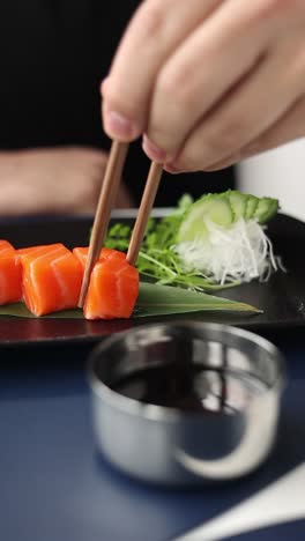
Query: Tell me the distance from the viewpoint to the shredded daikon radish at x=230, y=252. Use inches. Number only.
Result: 23.7
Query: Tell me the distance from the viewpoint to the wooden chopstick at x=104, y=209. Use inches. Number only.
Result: 20.1
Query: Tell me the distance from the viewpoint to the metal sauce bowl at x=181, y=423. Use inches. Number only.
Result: 16.4
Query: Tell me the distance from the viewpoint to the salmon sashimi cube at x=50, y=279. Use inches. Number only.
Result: 21.6
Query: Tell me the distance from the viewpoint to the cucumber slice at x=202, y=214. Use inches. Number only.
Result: 24.5
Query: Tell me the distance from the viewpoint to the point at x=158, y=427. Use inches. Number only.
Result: 16.4
